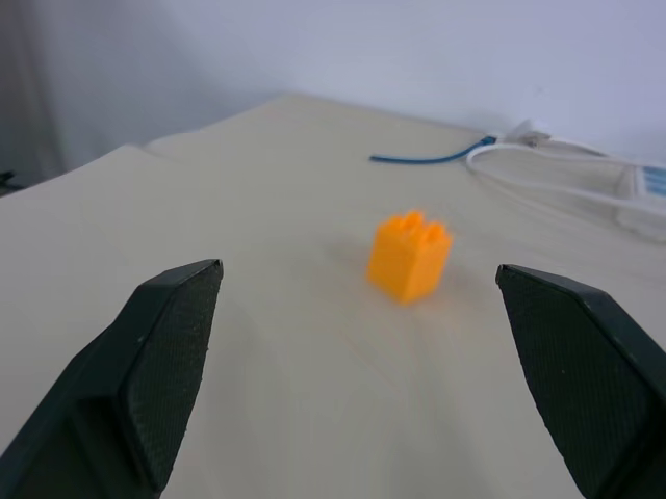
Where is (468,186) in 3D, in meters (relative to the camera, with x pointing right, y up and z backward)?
(0.135, 0.064, -0.409)

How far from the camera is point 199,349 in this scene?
8.5 cm

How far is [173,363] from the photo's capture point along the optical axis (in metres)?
0.07

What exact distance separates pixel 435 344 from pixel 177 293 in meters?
0.16

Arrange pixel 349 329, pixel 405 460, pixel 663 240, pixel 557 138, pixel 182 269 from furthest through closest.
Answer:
pixel 557 138
pixel 663 240
pixel 349 329
pixel 405 460
pixel 182 269

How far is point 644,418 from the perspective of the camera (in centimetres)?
5.8

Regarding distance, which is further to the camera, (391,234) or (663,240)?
(663,240)

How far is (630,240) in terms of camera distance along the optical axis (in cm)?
35.0

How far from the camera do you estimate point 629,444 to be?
0.197 ft

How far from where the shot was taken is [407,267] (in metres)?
0.23

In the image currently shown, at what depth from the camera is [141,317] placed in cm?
6.8

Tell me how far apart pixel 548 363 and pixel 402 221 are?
0.16 metres

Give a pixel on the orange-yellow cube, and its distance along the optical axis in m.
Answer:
[409, 256], 0.225 m

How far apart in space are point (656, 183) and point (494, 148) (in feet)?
0.59

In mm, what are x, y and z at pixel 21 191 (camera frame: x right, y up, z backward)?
(-208, 40, -271)

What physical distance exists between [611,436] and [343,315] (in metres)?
0.15

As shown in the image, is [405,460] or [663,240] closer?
[405,460]

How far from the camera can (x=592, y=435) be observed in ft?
0.22
